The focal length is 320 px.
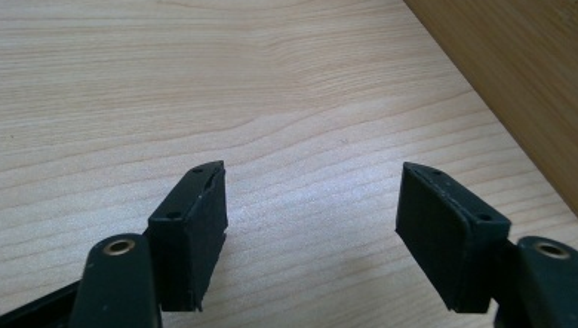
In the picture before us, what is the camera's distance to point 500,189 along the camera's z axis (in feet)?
0.47

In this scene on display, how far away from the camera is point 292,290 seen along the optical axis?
0.11 meters

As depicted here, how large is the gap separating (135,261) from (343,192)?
0.09 meters

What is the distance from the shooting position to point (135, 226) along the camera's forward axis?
0.11 m

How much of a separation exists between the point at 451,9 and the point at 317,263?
6.31 inches

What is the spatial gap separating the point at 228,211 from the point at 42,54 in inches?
4.82

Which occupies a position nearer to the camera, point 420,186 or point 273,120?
point 420,186

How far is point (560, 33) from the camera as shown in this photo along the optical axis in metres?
0.13

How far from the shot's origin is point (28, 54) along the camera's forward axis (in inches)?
5.89

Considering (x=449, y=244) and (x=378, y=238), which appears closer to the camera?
(x=449, y=244)

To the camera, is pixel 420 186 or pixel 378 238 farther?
pixel 378 238

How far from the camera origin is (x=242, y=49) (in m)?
0.17

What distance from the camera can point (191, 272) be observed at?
0.07 meters

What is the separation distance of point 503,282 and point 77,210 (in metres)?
0.13

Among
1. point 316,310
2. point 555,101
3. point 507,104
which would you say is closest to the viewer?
point 316,310

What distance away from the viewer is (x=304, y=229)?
0.12 metres

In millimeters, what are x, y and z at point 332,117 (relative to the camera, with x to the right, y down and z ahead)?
(20, -22, 152)

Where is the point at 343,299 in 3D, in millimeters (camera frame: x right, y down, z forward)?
(18, 46, 109)

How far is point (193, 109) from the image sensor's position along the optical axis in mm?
145

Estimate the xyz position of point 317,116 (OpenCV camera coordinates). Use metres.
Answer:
(0.013, -0.022, 0.151)

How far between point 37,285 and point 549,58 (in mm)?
211

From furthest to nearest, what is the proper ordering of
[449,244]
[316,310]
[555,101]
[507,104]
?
[507,104], [555,101], [316,310], [449,244]

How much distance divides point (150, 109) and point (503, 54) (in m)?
0.17
